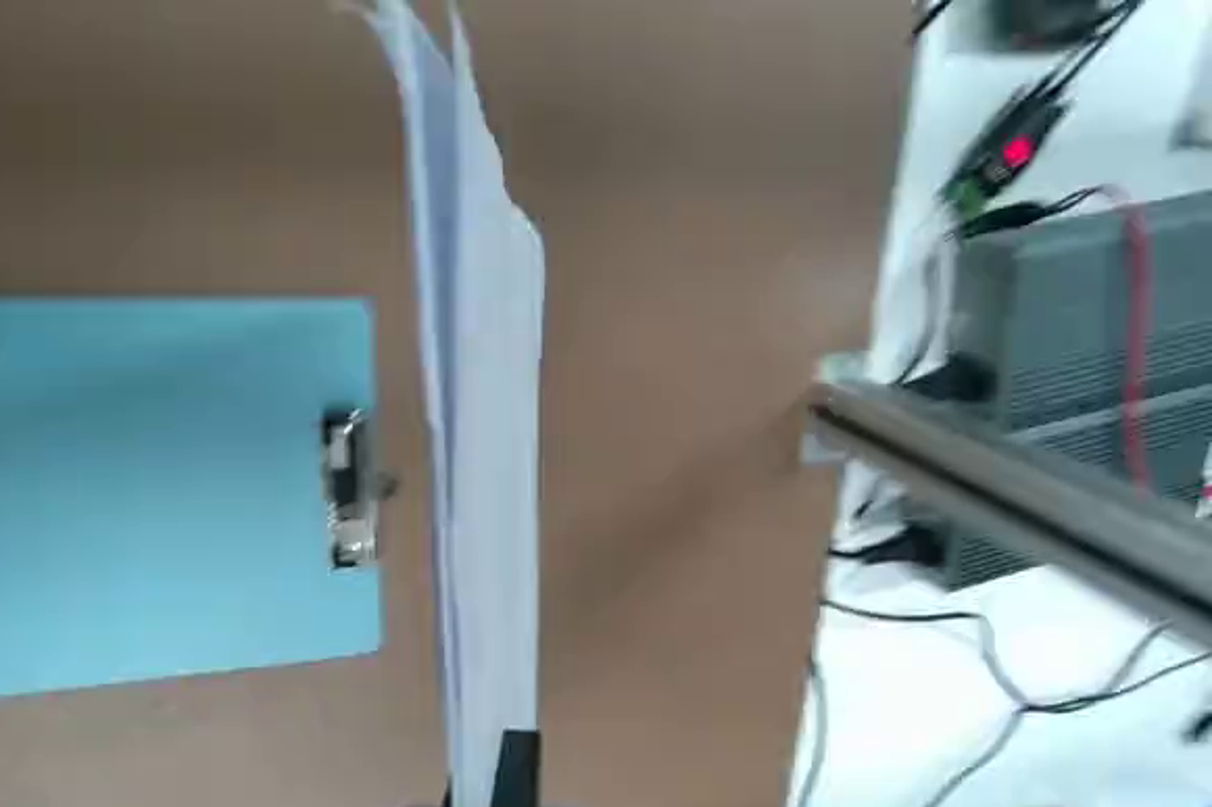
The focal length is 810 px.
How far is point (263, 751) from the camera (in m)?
0.515
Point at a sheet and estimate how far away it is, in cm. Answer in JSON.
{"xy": [485, 441], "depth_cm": 10.3}
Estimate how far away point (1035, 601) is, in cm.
67.8
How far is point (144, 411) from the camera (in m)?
0.415
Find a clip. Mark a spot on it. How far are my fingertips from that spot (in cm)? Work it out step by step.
Where the fingertips would meet: pixel (505, 774), depth ≈ 15.6 cm
Clip: pixel (351, 518), depth ≈ 46.5 cm
Ahead = object depth − fingertip depth = 46.5 − 15.6 = 30.9 cm
Right of the fingertips ≈ -10.5 cm
Down from the fingertips ≈ -4.7 cm
Straight-line distance = √(ahead² + right² + down²) = √(30.9² + (-10.5)² + (-4.7)²) = 33.0 cm
